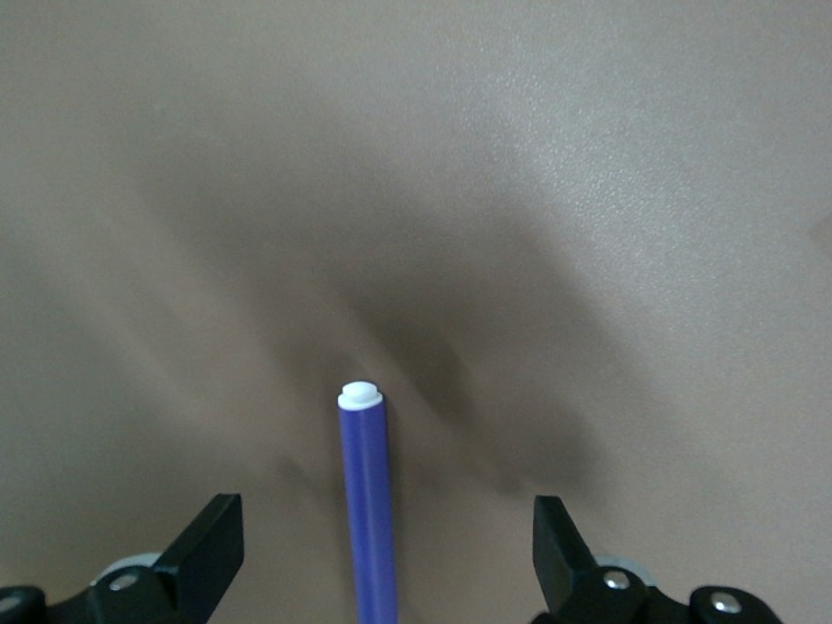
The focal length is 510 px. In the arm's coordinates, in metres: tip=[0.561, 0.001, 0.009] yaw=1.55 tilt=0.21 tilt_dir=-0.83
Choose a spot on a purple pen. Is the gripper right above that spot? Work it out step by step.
Purple pen: pixel (365, 507)
Spot straight below the gripper: (398, 479)
Gap right in the image ≈ -0.012 m
Gap up in the image ≈ -0.009 m
Image right, in the arm's axes = (cos(yaw), sin(yaw)) = (cos(1.55), sin(1.55)) = (0.021, 1.000)
Image up, in the arm's axes = (-sin(yaw), cos(yaw)) = (-1.000, 0.021)
Move = gap right * image right + gap up * image up = -0.012 * (0.021, 1.000) + (-0.009) * (-1.000, 0.021) = (0.009, -0.012) m
New position = tip + move = (0.561, 0.001) + (0.009, -0.012) = (0.570, -0.011) m
Length of the move = sqrt(0.009^2 + (-0.012)^2) = 0.015 m
Lined up (within 0.02 m)? 0.015 < 0.02, so yes
